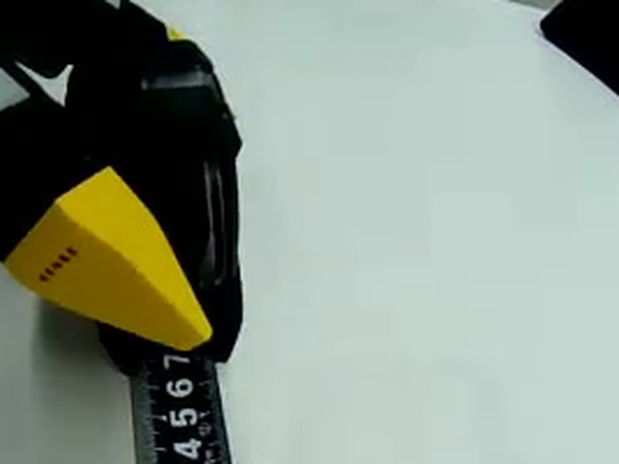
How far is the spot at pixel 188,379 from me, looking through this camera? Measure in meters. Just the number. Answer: 0.130
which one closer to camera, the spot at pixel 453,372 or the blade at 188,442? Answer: blade at 188,442
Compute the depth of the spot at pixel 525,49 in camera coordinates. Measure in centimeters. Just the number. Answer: 42.7
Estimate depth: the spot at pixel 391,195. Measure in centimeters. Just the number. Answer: 22.6
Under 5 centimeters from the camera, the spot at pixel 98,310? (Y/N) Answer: N
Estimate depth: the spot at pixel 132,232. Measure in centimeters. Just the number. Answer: 9.9
